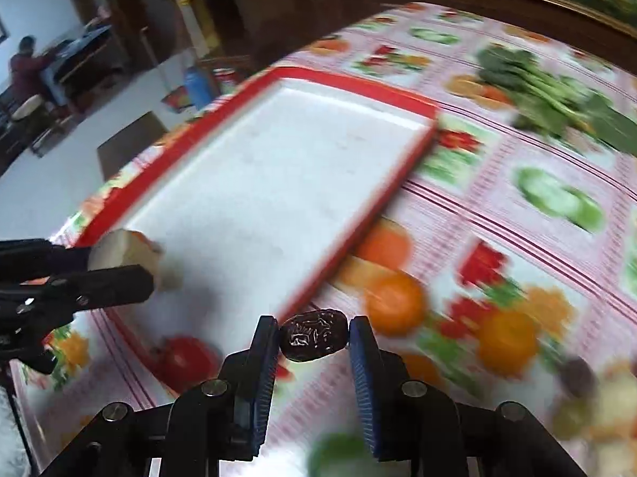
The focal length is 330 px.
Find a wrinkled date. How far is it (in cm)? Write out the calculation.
Location: (313, 334)
Opposite edges: (308, 311), (319, 358)
Span in pixels = sqrt((319 - 308)^2 + (358 - 311)^2) = 48 px
Actual span ≈ 1.8 cm
Depth = focal length * actual span / span in pixels = 330 * 1.8 / 48 = 12.4 cm
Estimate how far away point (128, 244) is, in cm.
15.0
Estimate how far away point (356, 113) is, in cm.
31.0
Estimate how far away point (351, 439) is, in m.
0.152
